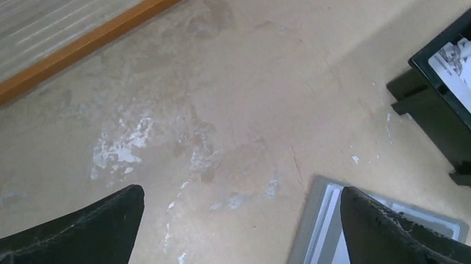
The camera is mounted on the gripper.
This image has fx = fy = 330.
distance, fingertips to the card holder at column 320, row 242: 19 centimeters
